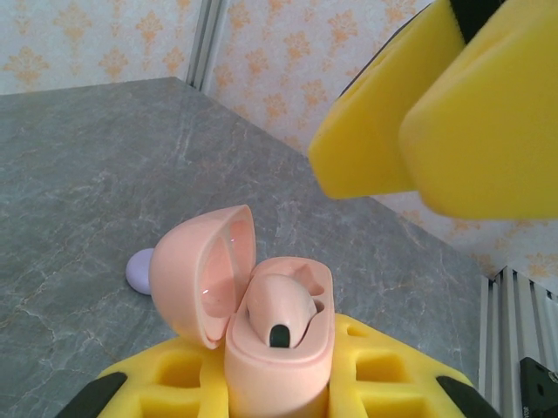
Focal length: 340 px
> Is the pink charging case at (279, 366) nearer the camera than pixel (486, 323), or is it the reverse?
pink charging case at (279, 366)
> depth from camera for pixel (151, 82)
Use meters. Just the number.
0.674
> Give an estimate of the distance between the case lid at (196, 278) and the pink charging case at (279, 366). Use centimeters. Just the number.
2.1
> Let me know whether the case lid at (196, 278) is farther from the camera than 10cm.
no
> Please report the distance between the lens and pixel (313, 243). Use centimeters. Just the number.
46.2
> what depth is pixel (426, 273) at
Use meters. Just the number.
0.498
